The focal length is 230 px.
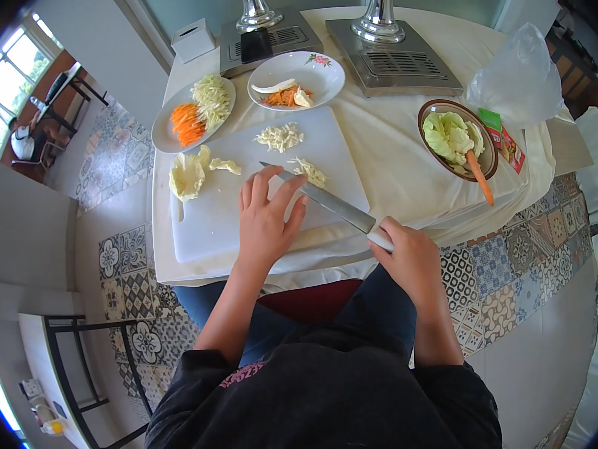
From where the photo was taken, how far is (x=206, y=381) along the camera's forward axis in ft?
0.73

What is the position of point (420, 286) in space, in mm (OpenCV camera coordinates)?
(156, 80, 261)

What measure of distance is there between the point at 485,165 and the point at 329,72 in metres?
0.37

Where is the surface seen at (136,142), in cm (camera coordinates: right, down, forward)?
(-139.2, -70.4, 151.5)

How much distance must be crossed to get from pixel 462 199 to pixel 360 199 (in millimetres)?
207

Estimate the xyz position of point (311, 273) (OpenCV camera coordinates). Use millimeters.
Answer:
(57, 229, 1057)

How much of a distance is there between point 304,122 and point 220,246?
0.893 feet

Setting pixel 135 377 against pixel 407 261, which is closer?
pixel 407 261

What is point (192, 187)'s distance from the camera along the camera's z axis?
38.7cm

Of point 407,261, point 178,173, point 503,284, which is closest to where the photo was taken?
point 407,261

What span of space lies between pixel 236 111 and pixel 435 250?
1.520ft

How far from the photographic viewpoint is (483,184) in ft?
0.91

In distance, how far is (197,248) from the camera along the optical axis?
379mm

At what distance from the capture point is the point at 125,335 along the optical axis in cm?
99.0

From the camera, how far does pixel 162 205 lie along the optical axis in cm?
41.4

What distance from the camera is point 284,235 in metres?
0.30

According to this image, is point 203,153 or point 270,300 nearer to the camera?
point 203,153

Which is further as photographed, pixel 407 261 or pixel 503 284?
pixel 503 284

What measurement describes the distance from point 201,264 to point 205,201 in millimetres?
112

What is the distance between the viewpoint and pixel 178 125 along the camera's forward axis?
16.10 inches

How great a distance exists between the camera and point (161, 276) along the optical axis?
0.39 m

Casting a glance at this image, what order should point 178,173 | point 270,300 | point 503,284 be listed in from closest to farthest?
point 178,173 → point 270,300 → point 503,284

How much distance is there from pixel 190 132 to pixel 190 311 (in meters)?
0.41
